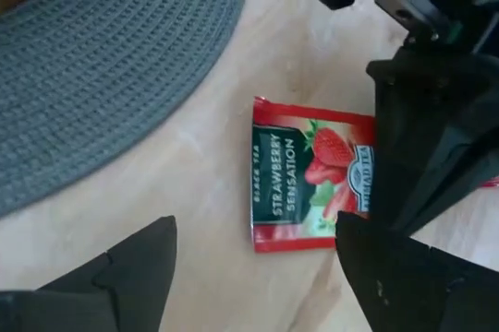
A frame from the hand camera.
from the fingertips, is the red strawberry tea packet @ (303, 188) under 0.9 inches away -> No.
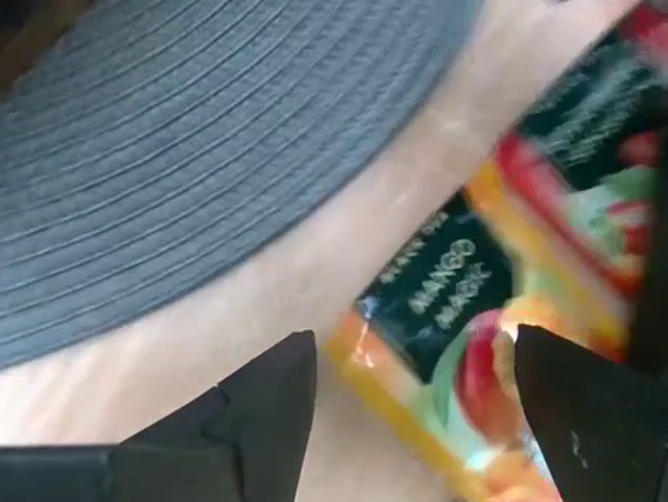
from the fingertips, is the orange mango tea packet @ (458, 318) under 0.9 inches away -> Yes.
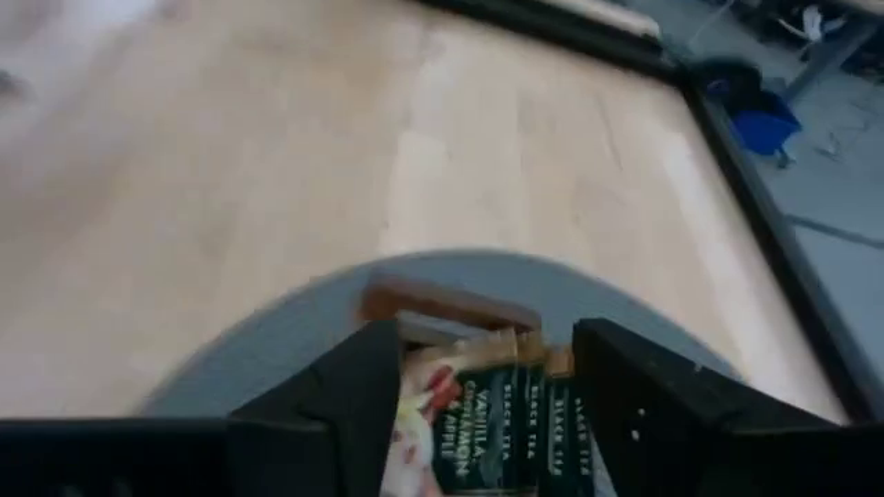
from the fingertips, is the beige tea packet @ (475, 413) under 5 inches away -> Yes.
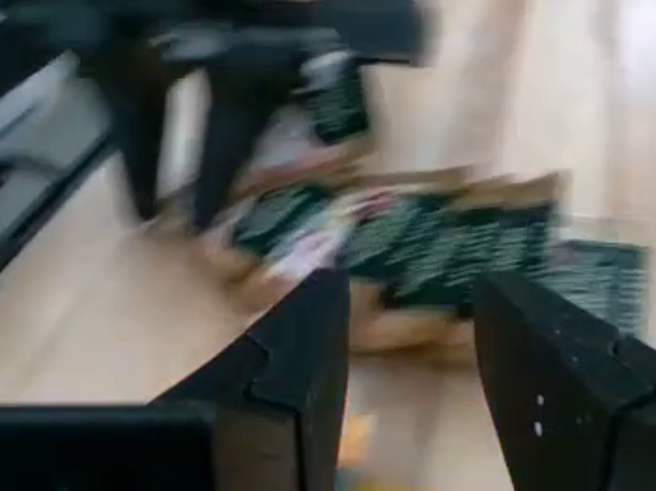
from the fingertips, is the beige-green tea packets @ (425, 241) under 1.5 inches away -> No.
